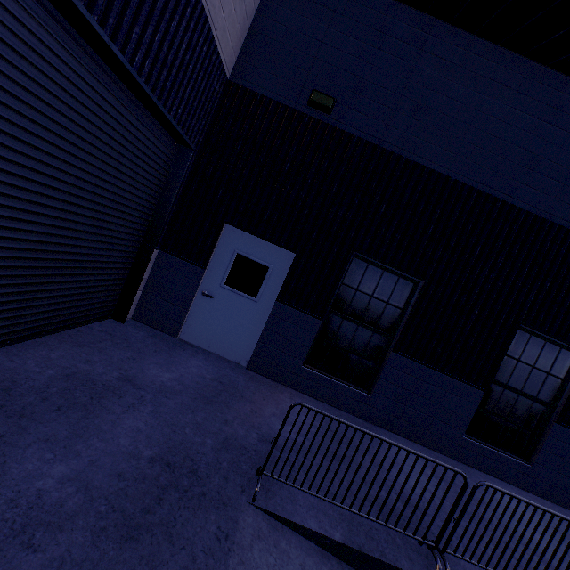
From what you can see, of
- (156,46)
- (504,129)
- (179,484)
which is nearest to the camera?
(179,484)

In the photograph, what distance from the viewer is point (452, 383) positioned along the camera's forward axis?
5621 millimetres

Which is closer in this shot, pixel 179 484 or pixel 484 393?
pixel 179 484

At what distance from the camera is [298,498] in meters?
3.02

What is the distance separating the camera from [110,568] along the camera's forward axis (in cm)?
180

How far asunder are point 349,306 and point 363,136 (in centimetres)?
328

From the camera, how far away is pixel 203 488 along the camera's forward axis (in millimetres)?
2641

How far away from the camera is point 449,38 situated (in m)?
5.29

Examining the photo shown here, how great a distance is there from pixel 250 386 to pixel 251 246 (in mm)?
2633

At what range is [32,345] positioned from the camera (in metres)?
3.60

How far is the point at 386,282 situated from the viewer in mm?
5695

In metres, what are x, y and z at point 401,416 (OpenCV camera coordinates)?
(2.32, 2.62, 5.68)

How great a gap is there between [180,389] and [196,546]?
2119 millimetres

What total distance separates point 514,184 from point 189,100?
6007 mm

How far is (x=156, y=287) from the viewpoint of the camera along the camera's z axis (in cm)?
566

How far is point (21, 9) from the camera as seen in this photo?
7.27ft

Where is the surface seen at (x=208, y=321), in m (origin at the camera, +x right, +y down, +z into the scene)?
(-1.54, 0.75, 5.76)

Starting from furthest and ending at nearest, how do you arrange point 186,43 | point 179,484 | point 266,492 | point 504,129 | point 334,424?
point 504,129 > point 334,424 > point 186,43 > point 266,492 > point 179,484

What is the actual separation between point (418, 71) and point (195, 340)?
670 cm

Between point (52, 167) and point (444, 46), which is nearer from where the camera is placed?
point (52, 167)

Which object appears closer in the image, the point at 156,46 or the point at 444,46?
the point at 156,46

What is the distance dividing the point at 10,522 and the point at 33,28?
3662mm

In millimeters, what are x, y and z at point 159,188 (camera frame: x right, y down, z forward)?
(-2233, -1724, 5086)
